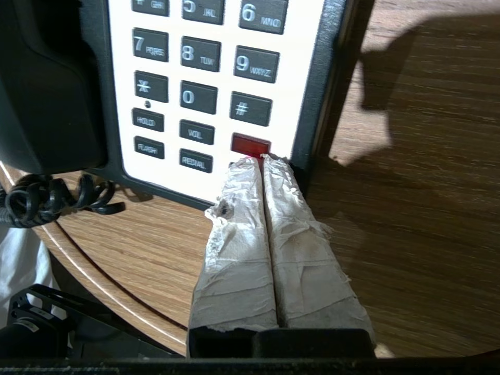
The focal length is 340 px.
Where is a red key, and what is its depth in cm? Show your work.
Location: (250, 144)
Endpoints: (231, 141), (269, 151)
Apparent size = sqrt((269 - 231)^2 + (151 - 141)^2) = 39 px
Real size: about 1.4 cm
Depth = focal length * real size / apparent size = 340 * 1.4 / 39 = 12.2 cm
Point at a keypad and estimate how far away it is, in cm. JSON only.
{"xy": [203, 78], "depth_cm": 11.0}
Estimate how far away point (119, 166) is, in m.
0.14
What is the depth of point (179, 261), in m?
0.19
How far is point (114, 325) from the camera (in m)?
0.45
